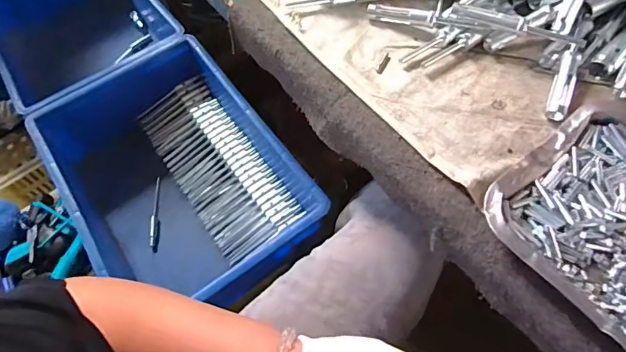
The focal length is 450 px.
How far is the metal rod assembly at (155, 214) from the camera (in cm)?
73.9
